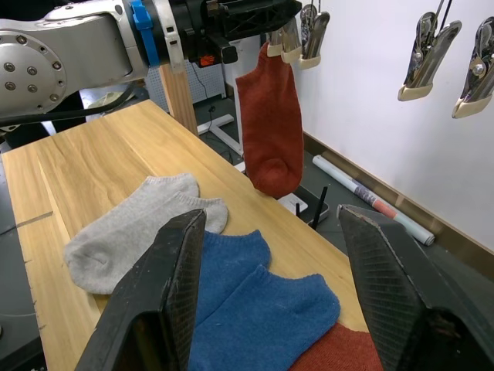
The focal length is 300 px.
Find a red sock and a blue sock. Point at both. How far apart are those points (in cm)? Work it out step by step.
Red sock: pixel (270, 108), depth ≈ 34.3 cm
Blue sock: pixel (275, 316), depth ≈ 27.8 cm
Gap across the image ≈ 20.7 cm
Depth gap = 34.3 - 27.8 = 6.5 cm
Straight-line distance = √(gap across the image² + depth gap²) = √(20.7² + 6.5²) = 21.7 cm
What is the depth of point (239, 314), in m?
0.281
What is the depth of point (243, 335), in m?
0.266
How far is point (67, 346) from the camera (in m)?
0.283
